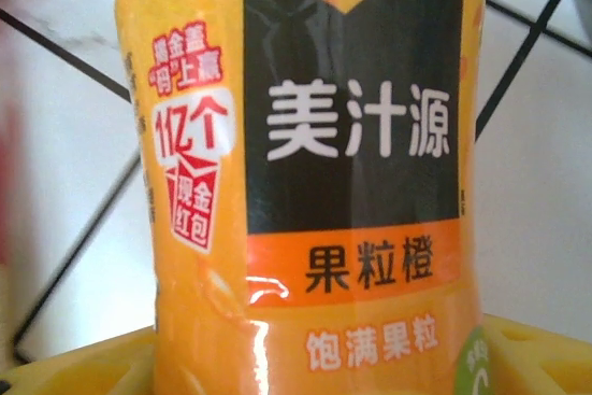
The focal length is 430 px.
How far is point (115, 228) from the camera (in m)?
0.15
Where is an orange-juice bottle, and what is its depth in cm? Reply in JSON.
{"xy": [300, 52], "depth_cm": 5.7}
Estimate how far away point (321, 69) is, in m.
0.06
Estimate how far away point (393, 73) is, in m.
0.06
